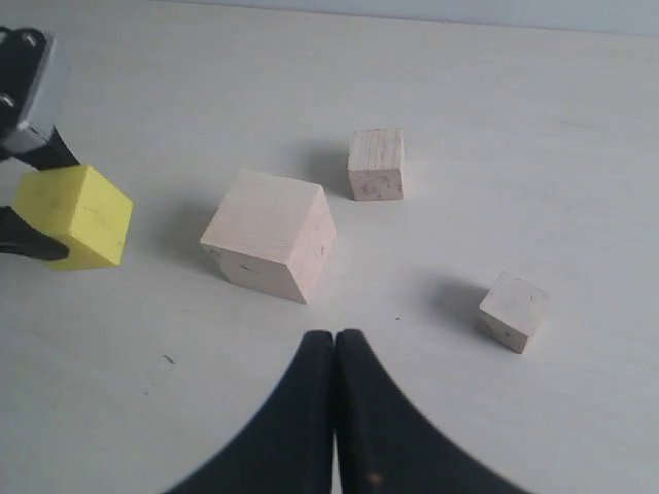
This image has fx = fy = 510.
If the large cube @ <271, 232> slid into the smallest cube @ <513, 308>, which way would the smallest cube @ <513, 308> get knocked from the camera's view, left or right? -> Right.
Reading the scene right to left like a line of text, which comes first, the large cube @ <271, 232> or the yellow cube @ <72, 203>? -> The large cube.
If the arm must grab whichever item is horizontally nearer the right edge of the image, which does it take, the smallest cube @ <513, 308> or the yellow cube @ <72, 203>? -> The smallest cube.
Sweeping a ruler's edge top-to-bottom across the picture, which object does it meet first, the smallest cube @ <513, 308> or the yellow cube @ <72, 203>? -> The yellow cube.
